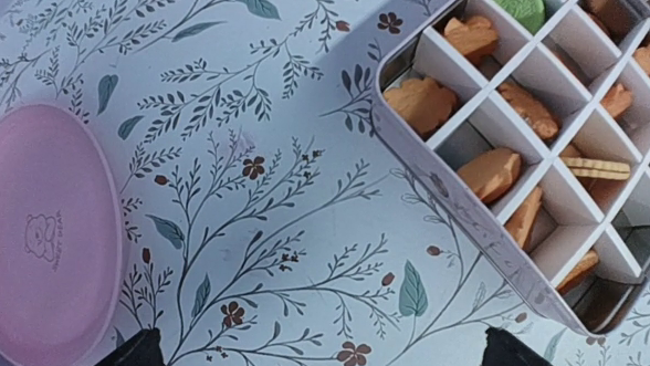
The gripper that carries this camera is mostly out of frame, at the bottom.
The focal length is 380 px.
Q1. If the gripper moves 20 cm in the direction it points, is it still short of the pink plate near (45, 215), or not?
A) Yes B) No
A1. B) No

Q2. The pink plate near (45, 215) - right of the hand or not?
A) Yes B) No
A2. B) No

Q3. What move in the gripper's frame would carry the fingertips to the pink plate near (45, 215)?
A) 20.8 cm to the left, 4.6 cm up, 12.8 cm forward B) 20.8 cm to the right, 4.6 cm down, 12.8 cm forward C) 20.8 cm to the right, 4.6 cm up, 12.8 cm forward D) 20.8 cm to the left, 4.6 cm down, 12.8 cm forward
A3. D) 20.8 cm to the left, 4.6 cm down, 12.8 cm forward

